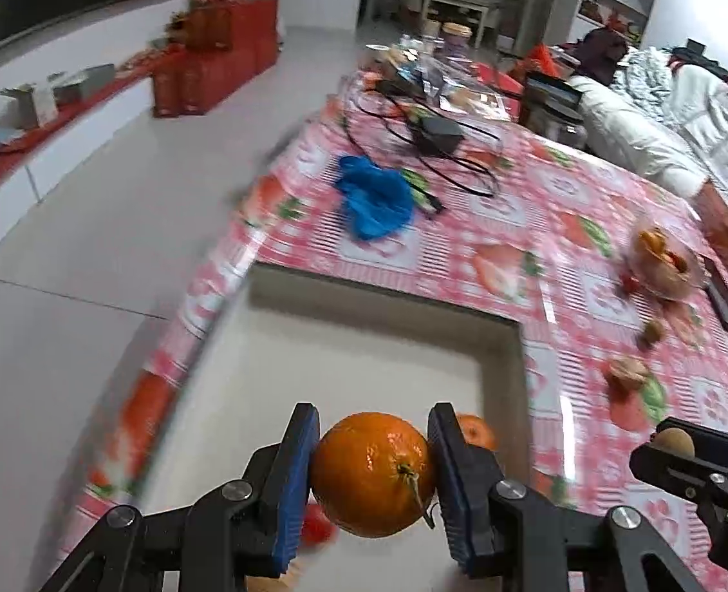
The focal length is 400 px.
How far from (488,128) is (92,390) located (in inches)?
39.82

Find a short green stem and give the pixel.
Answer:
[415,487]

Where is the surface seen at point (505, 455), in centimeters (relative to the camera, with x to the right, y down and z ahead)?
(9.1, 10.1, 22.7)

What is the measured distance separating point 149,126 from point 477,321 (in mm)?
2049

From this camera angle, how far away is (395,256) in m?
0.358

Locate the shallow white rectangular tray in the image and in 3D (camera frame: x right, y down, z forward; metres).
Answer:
(382,301), at (0.013, 0.004, 0.282)

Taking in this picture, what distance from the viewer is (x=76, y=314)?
890mm

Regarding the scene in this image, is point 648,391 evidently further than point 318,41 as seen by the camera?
No

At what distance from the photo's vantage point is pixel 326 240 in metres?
0.362

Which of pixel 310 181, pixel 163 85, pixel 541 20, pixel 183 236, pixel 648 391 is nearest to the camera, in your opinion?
pixel 648 391

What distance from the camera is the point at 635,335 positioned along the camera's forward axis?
1.076ft

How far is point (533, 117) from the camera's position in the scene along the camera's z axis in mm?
876

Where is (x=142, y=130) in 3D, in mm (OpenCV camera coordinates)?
(-1121, -851, 1654)

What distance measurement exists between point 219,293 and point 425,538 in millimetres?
218

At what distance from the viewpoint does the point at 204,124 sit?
172.7 cm

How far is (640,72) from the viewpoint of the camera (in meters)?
1.833

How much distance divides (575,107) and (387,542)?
1134 mm

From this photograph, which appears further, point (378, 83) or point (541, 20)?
point (541, 20)

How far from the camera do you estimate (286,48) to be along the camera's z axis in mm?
2990
